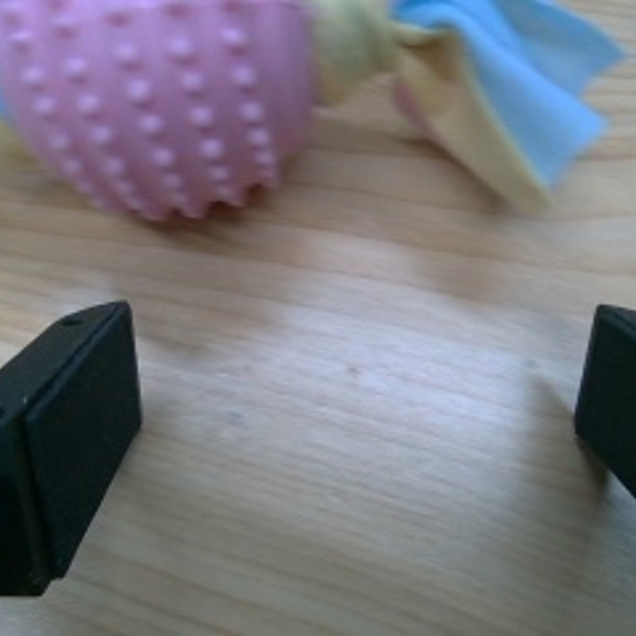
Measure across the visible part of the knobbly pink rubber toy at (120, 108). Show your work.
True size ≈ 4.7 cm
Edges: (11, 108), (311, 108)
Size in pixels = 311 − 11 = 300 px
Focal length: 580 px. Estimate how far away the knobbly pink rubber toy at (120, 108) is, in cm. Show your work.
Distance from the camera = focal length × true size ÷ size in pixels = 580 × 4.7 ÷ 300 = 9.1 cm
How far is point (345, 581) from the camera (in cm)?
9.1
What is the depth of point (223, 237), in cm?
11.8
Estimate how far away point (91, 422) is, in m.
0.07
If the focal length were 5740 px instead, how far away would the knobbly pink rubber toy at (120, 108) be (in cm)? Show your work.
Distance from the camera = focal length × true size ÷ size in pixels = 5740 × 4.7 ÷ 300 = 89.9 cm
